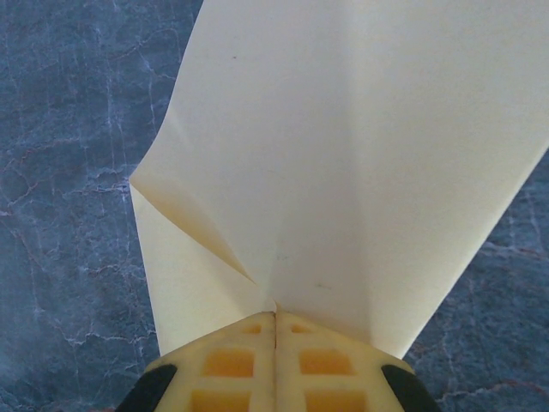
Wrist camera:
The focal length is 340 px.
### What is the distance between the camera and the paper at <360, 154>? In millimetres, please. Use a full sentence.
The z-distance from the camera to the paper at <360, 154> is 85 millimetres.

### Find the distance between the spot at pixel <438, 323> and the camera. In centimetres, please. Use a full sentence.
In this image, the depth of the spot at pixel <438, 323> is roughly 7.8 centimetres.

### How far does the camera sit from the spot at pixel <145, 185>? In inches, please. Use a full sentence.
The distance from the camera to the spot at pixel <145, 185> is 4.5 inches.

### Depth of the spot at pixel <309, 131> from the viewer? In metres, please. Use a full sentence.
Along the camera's viewing axis, the spot at pixel <309, 131> is 0.090 metres out.

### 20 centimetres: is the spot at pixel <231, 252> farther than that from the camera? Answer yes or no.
no

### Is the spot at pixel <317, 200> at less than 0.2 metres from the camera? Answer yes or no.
yes

